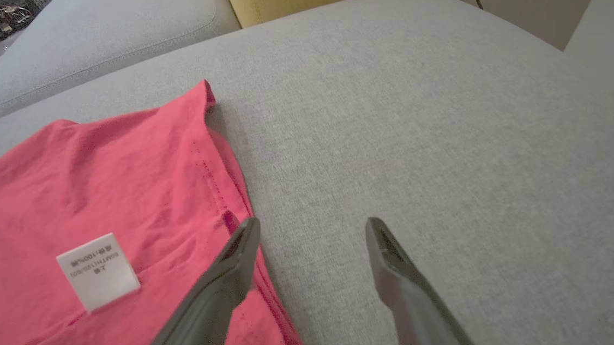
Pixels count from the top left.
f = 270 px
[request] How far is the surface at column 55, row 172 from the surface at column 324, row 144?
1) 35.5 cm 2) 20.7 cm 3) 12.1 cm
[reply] 2
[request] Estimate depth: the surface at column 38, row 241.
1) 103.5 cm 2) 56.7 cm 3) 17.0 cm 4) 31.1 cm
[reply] 3
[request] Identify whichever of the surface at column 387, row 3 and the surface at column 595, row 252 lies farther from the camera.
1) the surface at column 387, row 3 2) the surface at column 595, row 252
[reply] 1
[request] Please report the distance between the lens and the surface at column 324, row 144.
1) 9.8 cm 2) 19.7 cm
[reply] 2
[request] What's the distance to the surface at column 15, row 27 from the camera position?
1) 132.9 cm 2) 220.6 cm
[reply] 2
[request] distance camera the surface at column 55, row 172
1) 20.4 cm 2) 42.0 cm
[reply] 1
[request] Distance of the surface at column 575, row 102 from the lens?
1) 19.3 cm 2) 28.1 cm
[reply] 1
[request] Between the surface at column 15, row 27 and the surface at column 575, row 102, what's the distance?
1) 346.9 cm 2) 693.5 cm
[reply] 1
